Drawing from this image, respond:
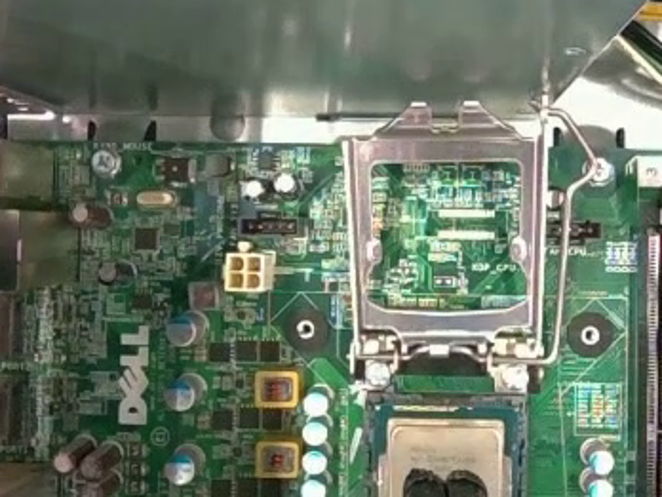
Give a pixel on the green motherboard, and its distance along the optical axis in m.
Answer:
[177, 320], 0.200 m

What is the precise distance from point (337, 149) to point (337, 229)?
0.022 m

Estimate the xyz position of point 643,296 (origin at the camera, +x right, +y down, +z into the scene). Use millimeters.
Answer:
(83, 13, 192)

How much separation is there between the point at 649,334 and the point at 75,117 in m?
0.170

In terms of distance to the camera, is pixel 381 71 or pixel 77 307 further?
pixel 77 307

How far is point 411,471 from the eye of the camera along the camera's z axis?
18.8 centimetres

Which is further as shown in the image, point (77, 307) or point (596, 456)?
point (77, 307)

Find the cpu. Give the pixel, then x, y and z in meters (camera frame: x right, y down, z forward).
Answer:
[451, 442], at (0.031, 0.050, 0.193)

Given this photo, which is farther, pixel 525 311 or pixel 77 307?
pixel 77 307

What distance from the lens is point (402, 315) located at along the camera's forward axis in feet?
0.639

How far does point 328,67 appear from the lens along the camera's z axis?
0.151m

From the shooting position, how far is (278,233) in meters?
0.201

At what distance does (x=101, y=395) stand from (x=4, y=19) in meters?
0.115

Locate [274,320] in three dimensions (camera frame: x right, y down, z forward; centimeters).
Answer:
(-1.5, 1.9, 20.5)

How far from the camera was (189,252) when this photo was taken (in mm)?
208

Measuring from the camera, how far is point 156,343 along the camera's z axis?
0.687 feet

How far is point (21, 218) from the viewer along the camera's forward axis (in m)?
0.184

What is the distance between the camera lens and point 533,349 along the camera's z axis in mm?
192
